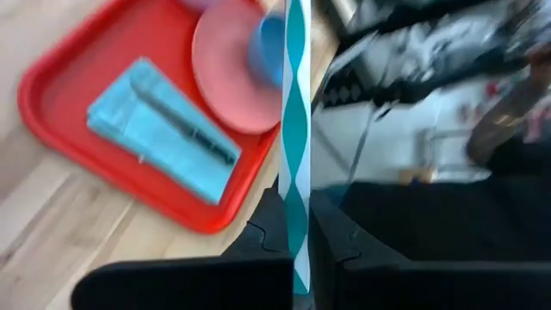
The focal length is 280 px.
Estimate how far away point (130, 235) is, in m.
0.399
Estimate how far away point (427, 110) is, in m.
3.733
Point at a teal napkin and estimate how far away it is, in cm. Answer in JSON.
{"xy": [123, 120], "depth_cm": 38.7}
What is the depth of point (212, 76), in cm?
49.7
